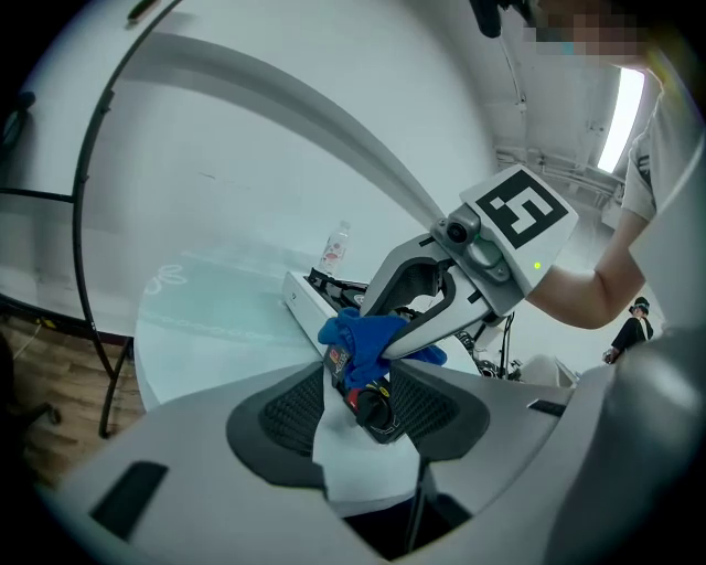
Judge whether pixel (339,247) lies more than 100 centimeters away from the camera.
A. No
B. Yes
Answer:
A.
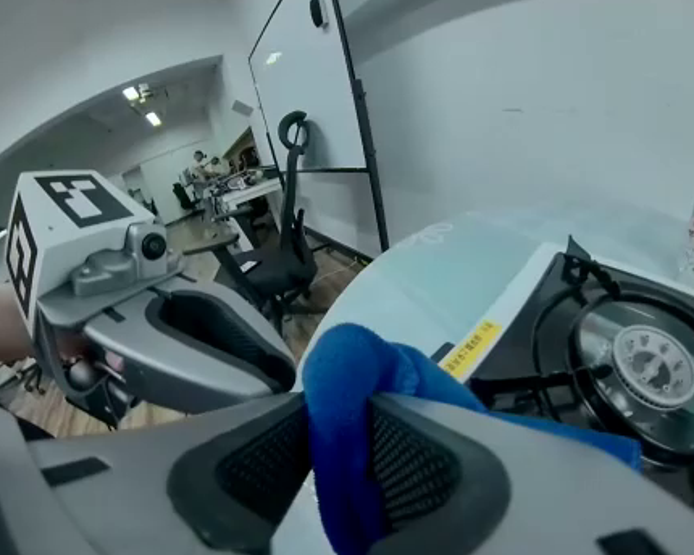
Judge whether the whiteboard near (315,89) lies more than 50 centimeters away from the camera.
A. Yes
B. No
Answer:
A.
